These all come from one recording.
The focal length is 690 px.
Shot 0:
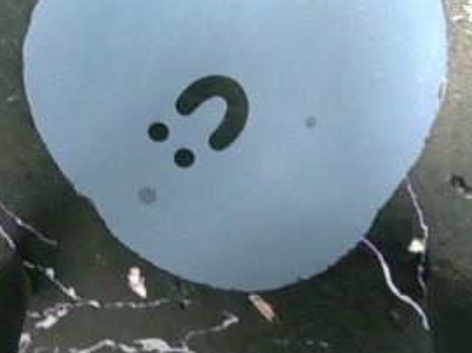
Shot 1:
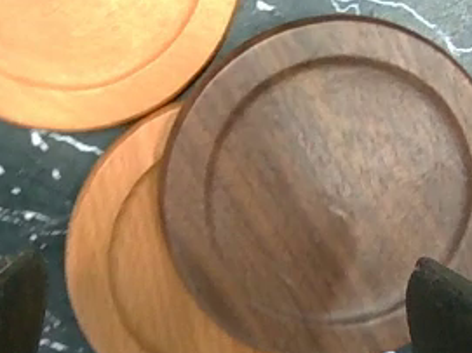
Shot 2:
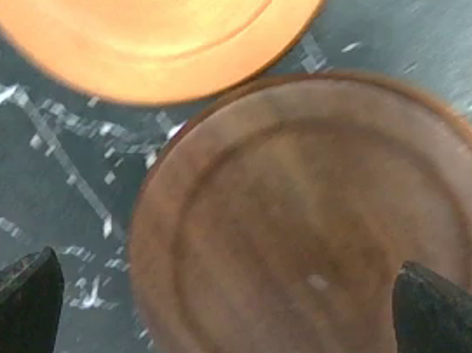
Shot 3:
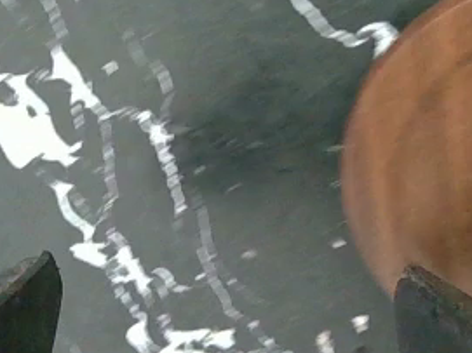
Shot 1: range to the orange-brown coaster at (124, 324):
18 centimetres
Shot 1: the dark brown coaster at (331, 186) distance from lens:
17 centimetres
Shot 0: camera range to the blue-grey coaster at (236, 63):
14 centimetres
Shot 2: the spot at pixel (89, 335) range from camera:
18 centimetres
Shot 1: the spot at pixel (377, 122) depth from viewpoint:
17 centimetres
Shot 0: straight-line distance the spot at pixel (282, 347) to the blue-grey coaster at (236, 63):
7 centimetres
